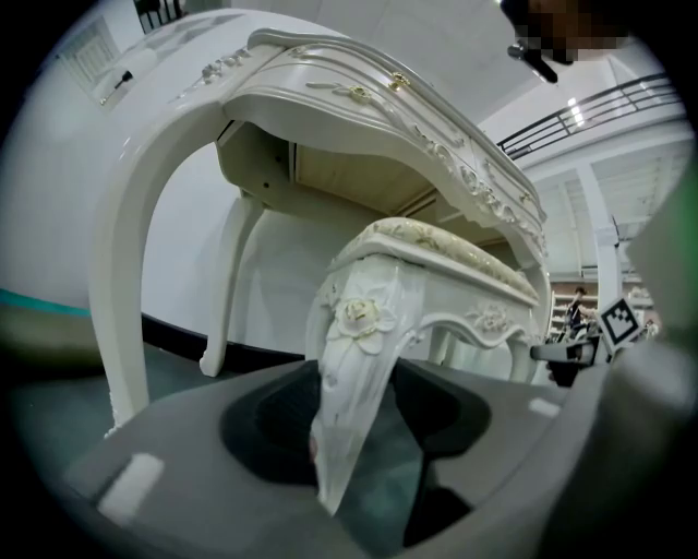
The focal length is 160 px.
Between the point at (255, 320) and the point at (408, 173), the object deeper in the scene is the point at (255, 320).
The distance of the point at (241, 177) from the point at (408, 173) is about 373 millimeters.
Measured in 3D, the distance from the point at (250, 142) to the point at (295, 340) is 555 millimeters.
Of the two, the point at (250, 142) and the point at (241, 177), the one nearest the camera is the point at (250, 142).
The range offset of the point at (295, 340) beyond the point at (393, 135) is 358 millimeters.
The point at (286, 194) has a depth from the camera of 417 millimeters.
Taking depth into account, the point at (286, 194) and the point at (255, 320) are 395 millimeters apart.
